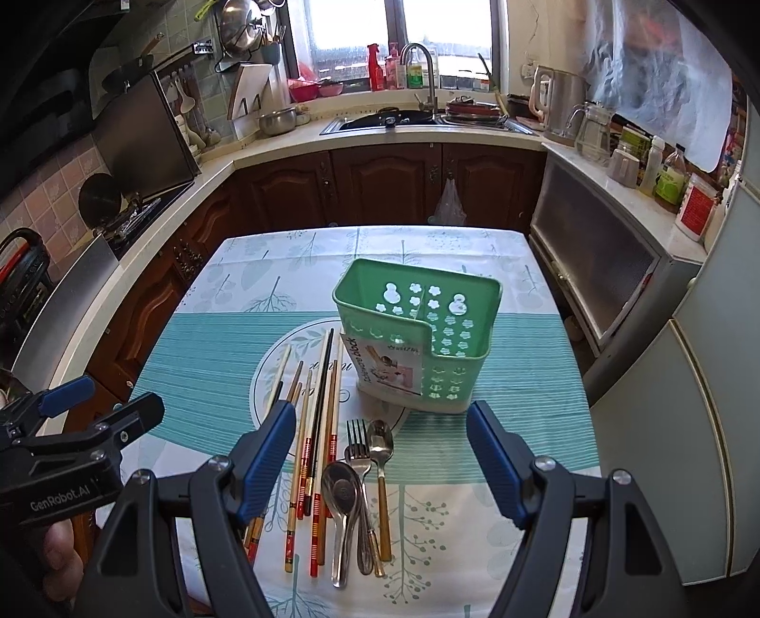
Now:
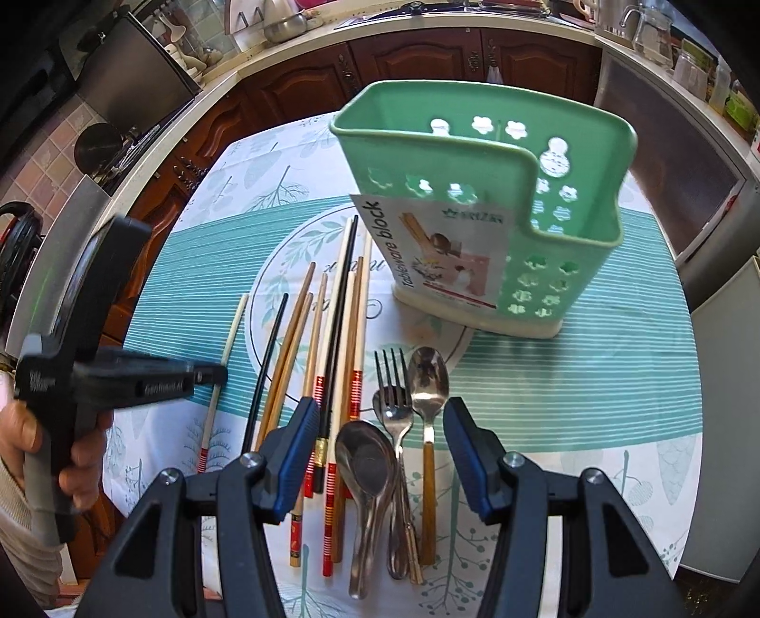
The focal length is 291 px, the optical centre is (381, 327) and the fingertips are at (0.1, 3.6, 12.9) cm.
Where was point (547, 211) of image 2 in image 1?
[456, 334]
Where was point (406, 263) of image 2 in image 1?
[367, 369]
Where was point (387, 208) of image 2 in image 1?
[359, 342]
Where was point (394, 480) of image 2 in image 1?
[360, 503]
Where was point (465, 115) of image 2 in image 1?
[406, 282]
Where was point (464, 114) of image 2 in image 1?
[405, 282]
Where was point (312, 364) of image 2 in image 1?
[302, 430]
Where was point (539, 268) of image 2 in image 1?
[441, 372]
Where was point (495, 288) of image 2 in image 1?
[418, 383]
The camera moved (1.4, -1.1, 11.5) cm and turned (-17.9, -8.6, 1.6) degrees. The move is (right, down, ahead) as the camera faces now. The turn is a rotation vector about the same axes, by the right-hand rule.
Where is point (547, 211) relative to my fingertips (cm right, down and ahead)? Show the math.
In image 1: (456, 334)
Lens distortion: too large to triangulate
Estimated depth ≈ 14.6 cm
Right of the camera ≈ 10.1 cm
Down from the camera ≈ -7.1 cm
From the fingertips = (right, down, depth) - fingertips = (10.1, -7.1, 14.6) - (0.1, 3.6, 12.9) = (10.0, -10.7, 1.7) cm
Would the fingertips close on that exact spot? no
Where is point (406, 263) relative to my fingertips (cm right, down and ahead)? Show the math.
In image 1: (367, 369)
Lens distortion: too large to triangulate
Estimated depth ≈ 16.2 cm
Right of the camera = (x - centre x) × depth / focal length = (406 - 381) × 16.2 / 291 = 1.4 cm
Down from the camera = (y - centre y) × depth / focal length = (263 - 327) × 16.2 / 291 = -3.6 cm
From the fingertips = (right, down, depth) - fingertips = (1.4, -3.6, 16.2) - (0.1, 3.6, 12.9) = (1.3, -7.2, 3.3) cm
Would the fingertips close on that exact spot? no
